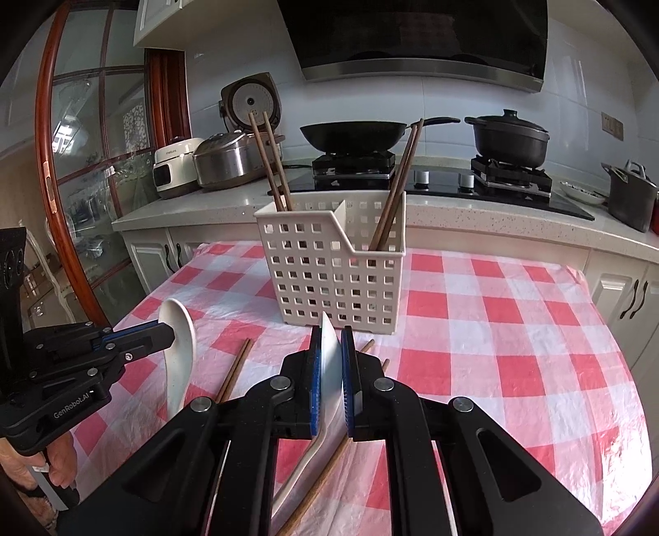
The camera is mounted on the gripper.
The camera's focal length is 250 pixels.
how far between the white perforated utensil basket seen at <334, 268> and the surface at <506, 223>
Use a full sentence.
The estimated distance from the surface at <506, 223> to the white perforated utensil basket seen at <334, 268> is 0.340 m.

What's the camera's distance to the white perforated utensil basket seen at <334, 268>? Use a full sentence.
The white perforated utensil basket seen at <334, 268> appears at a camera distance of 0.257 m.

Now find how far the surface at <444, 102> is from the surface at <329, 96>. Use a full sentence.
The 3D distance between the surface at <329, 96> and the surface at <444, 102> comes to 0.456 m.

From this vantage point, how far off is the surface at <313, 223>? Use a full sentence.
Measured from the camera, the surface at <313, 223> is 0.236 m away.

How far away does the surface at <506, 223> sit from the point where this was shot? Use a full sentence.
The camera is separated from the surface at <506, 223> by 0.369 m.

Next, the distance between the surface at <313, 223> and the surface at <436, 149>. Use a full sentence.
The distance from the surface at <313, 223> to the surface at <436, 149> is 0.864 m.

